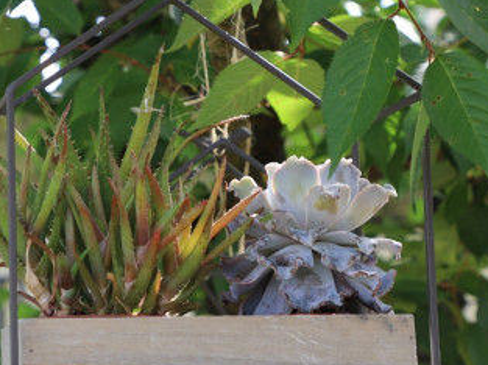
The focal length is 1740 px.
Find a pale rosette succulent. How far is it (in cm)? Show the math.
Location: (311, 242)
Edge pixels: (240, 306), (388, 184)
Size in the image = sqrt((388 - 240)^2 + (306 - 184)^2) = 192 px
Physical size ≈ 11.9 cm
Distance from the camera = focal length * physical size / size in the image = 1740 * 11.9 / 192 = 107.8 cm
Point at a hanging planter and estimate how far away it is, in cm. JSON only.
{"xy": [166, 350], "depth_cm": 100.5}
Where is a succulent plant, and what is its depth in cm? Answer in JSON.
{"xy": [102, 222], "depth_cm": 108.4}
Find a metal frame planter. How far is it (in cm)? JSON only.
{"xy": [195, 359], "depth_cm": 100.7}
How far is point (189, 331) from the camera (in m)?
1.00
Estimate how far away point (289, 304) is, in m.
1.05
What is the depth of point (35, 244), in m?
1.08
